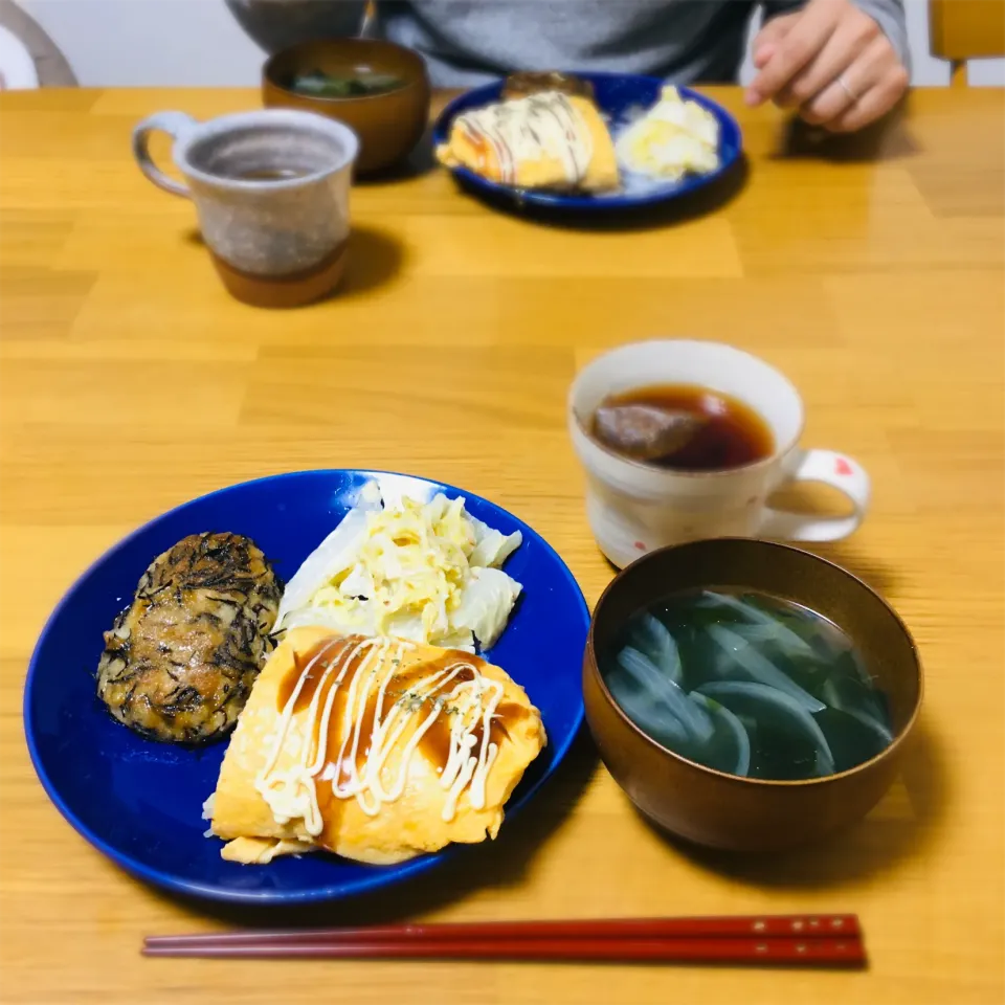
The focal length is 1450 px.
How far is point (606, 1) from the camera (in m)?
0.93
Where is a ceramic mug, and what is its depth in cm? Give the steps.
Pixel: (702, 495)
Edges: (571, 428), (868, 495)
Size in pixels = sqrt((868 - 571)^2 + (495 - 428)^2) = 304 px
Physical size: about 11.4 cm
Depth = focal length * physical size / size in pixels = 1450 * 11.4 / 304 = 54.4 cm
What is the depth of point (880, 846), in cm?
48.8
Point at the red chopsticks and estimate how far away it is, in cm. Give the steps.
Pixel: (551, 940)
Edges: (142, 951), (860, 940)
Size in pixels = sqrt((860 - 142)^2 + (951 - 940)^2) = 718 px
Physical size: about 22.8 cm
Depth = focal length * physical size / size in pixels = 1450 * 22.8 / 718 = 46.0 cm
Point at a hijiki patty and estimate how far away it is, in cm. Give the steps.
Pixel: (192, 640)
Edges: (141, 734), (246, 537)
Size in pixels = sqrt((246 - 141)^2 + (734 - 537)^2) = 223 px
Physical size: about 8.1 cm
Depth = focal length * physical size / size in pixels = 1450 * 8.1 / 223 = 52.7 cm
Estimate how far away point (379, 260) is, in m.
0.78
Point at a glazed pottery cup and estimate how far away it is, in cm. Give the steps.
Pixel: (263, 197)
Edges: (183, 113), (340, 278)
Size in pixels = sqrt((340 - 183)^2 + (278 - 113)^2) = 228 px
Physical size: about 11.3 cm
Depth = focal length * physical size / size in pixels = 1450 * 11.3 / 228 = 71.9 cm
